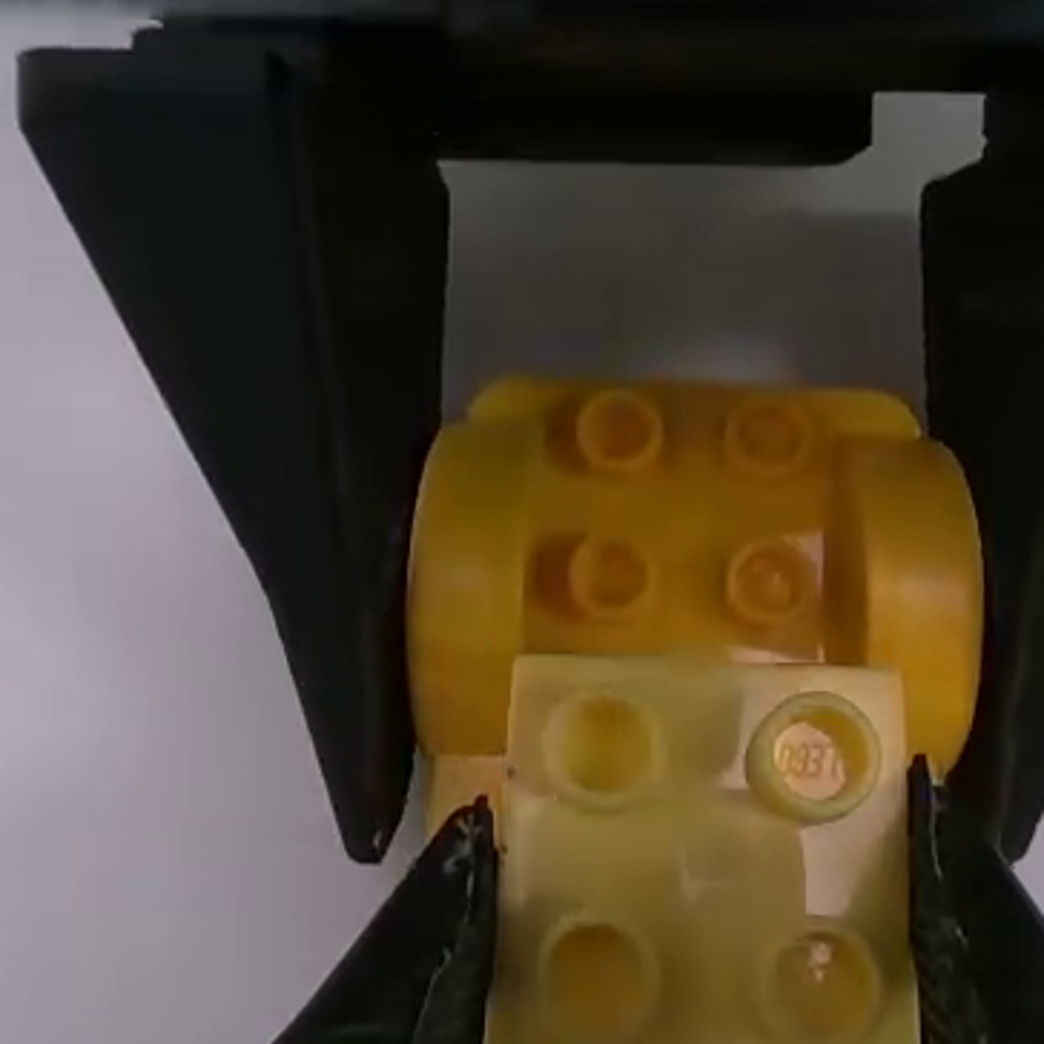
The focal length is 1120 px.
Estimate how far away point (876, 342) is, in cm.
15.0
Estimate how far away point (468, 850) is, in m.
0.084
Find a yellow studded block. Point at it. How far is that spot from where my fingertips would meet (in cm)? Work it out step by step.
Where the fingertips would meet: at (652, 873), depth ≈ 9.5 cm
Yellow studded block: at (695, 520), depth ≈ 11.0 cm
Ahead = object depth − fingertip depth = 11.0 − 9.5 = 1.5 cm
Right of the fingertips ≈ 0.4 cm
Down from the fingertips ≈ -2.9 cm
Straight-line distance = √(ahead² + right² + down²) = √(1.5² + 0.4² + (-2.9)²) = 3.3 cm
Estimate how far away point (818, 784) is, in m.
0.091
